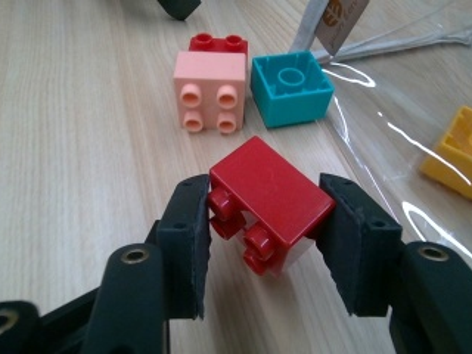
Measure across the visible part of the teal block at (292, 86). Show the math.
Physical span: about 3.7 cm
Edge pixels: (287, 53), (298, 123)
Span in pixels = sqrt((298 - 287)^2 + (123 - 53)^2) = 71 px
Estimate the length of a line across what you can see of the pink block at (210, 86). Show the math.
Physical span: about 3.5 cm
Edge pixels: (210, 52), (210, 127)
Span in pixels = 127 - 52 = 75 px
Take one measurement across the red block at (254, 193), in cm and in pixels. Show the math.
Physical span: about 2.7 cm
Edge pixels: (223, 159), (299, 242)
Span in pixels = sqrt((299 - 223)^2 + (242 - 159)^2) = 113 px
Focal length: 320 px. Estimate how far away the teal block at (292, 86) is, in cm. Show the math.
Depth = focal length * physical span / span in pixels = 320 * 3.7 / 71 = 16.7 cm
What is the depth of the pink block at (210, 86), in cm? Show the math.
Depth = focal length * physical span / span in pixels = 320 * 3.5 / 75 = 14.9 cm
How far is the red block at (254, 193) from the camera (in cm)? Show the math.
Depth = focal length * physical span / span in pixels = 320 * 2.7 / 113 = 7.6 cm
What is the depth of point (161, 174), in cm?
14.6
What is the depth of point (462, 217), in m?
0.140
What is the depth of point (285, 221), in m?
0.072
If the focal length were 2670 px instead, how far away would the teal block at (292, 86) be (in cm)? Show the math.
Depth = focal length * physical span / span in pixels = 2670 * 3.7 / 71 = 139.1 cm
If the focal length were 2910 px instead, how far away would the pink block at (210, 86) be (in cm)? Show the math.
Depth = focal length * physical span / span in pixels = 2910 * 3.5 / 75 = 135.8 cm
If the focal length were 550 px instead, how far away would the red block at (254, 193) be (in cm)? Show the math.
Depth = focal length * physical span / span in pixels = 550 * 2.7 / 113 = 13.1 cm
